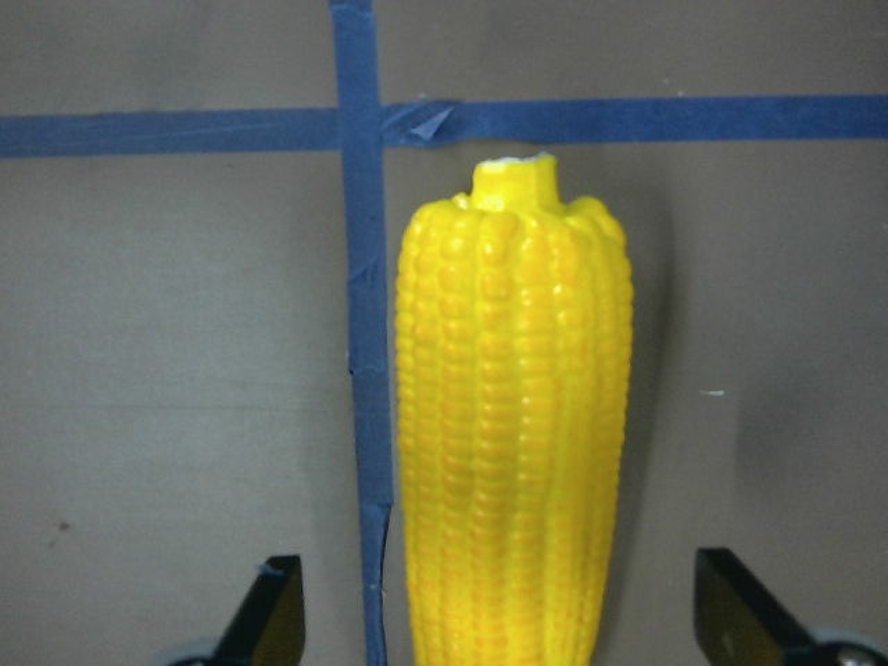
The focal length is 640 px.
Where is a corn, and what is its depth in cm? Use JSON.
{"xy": [514, 312], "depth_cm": 12.2}
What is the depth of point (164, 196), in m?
0.162
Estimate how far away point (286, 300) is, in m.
0.168
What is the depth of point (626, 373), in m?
0.138
